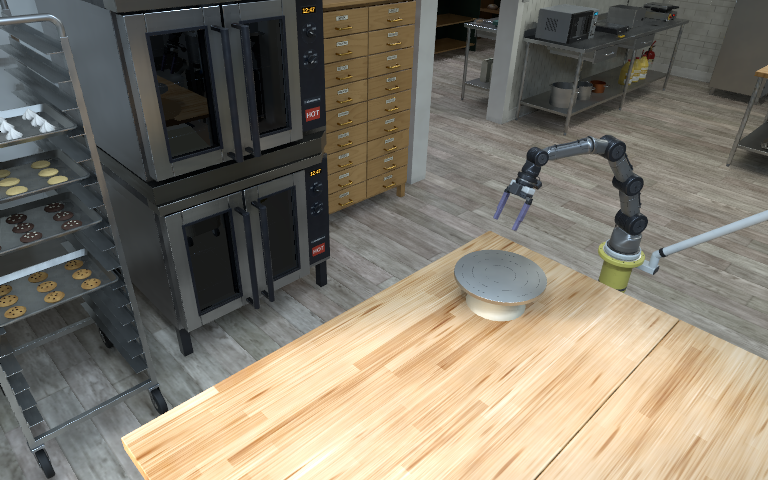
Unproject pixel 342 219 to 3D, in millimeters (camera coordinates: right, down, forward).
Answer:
(-311, -153, 4162)

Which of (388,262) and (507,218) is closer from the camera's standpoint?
(388,262)

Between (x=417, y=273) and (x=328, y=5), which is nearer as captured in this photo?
(x=417, y=273)

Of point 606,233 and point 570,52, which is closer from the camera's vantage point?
point 606,233

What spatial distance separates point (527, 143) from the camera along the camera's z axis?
557.9 cm

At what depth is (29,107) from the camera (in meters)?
2.02

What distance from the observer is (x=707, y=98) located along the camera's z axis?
7066 mm

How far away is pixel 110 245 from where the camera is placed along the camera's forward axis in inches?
83.37

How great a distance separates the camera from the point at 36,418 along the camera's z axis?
2.19 m

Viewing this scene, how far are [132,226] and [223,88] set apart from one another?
2.880 feet

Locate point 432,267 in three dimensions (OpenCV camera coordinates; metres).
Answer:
(0.179, 0.101, 2.047)

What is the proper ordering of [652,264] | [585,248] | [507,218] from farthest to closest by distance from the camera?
[507,218]
[585,248]
[652,264]

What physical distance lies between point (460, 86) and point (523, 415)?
630.6 cm

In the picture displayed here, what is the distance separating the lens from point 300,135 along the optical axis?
8.916 ft

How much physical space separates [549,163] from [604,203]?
2.697ft

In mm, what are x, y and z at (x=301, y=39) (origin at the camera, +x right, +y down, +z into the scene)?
(-383, -931, 2580)

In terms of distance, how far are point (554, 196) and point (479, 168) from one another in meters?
0.76

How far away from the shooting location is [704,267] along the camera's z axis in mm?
3732

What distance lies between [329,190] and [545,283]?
7.580 ft

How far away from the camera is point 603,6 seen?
6.64 meters

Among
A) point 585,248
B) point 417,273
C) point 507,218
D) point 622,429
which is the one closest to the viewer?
point 622,429

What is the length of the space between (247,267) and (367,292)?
851mm

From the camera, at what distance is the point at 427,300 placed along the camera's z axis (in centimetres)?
187.7
